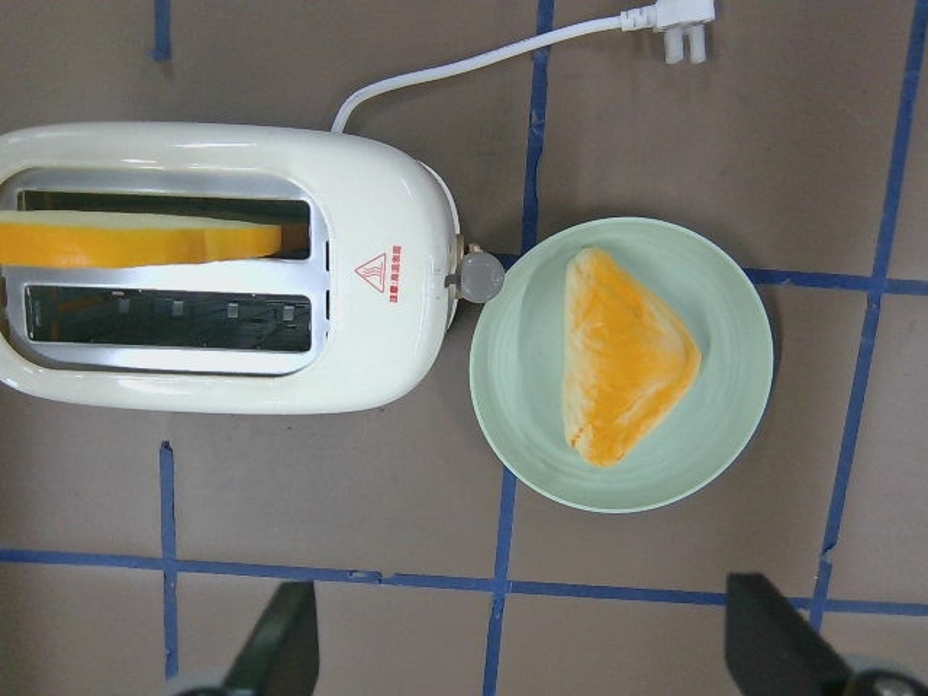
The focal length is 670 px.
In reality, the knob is 2cm wide.
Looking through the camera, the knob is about 32cm away.
